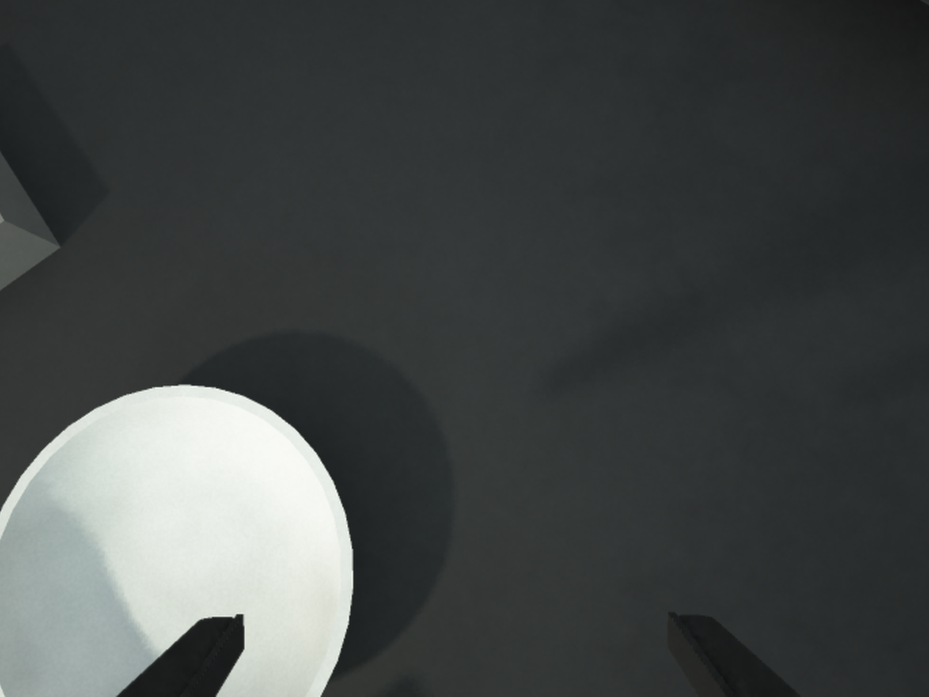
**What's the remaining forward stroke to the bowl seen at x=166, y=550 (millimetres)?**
61mm from the fingertips.

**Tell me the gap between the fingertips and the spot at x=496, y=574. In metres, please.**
About 0.063m.

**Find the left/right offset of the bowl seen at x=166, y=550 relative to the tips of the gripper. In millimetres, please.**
Looks like 83mm to the left.

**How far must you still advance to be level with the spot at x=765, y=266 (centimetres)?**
Around 7.7cm forward.

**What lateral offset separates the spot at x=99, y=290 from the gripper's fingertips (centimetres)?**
My estimate is 11.8cm to the left.

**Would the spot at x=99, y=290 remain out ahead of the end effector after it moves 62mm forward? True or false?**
True

